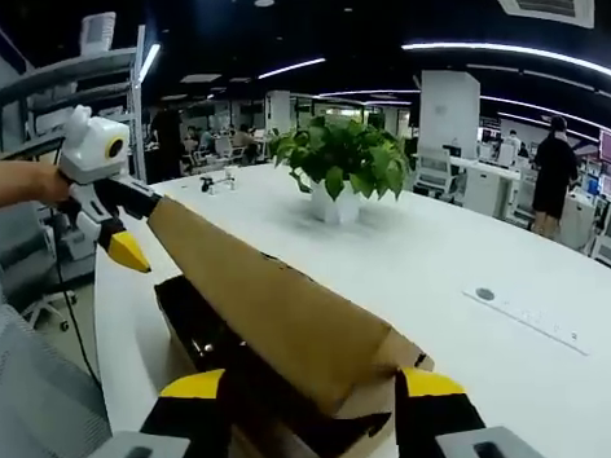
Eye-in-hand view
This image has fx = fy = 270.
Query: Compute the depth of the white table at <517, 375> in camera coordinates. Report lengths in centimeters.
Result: 24.2 cm.
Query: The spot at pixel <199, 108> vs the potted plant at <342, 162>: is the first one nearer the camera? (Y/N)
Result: N
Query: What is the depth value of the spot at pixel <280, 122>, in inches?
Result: 246.2 in, roughly.
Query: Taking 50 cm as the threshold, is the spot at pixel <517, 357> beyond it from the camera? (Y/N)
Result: N
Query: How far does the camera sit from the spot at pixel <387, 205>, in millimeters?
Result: I'd say 947 mm.
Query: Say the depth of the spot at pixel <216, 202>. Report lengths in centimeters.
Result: About 99.1 cm from the camera.
